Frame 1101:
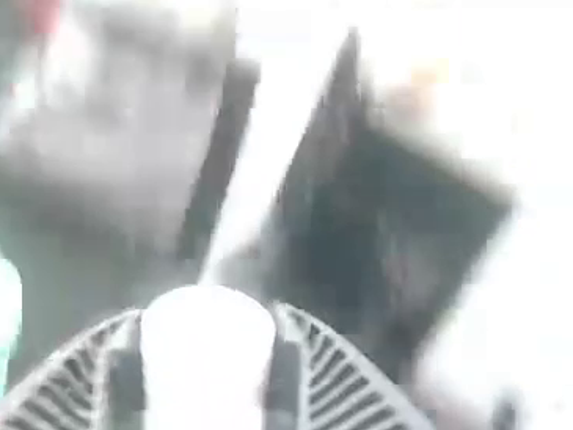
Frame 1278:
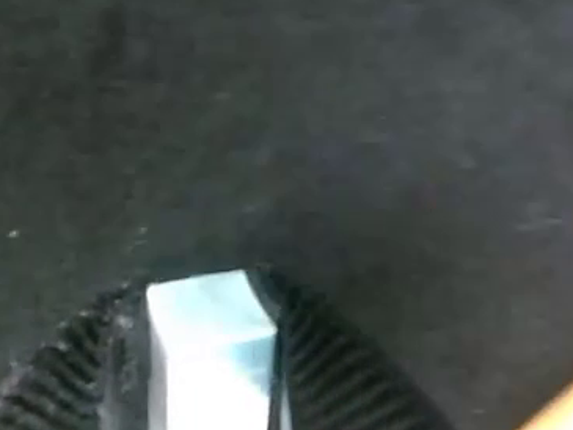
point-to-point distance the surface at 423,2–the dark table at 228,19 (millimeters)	29
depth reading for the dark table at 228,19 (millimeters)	106
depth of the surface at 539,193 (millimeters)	119
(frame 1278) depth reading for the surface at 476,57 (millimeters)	109
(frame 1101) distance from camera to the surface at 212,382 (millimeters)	113
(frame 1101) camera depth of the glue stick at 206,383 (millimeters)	113
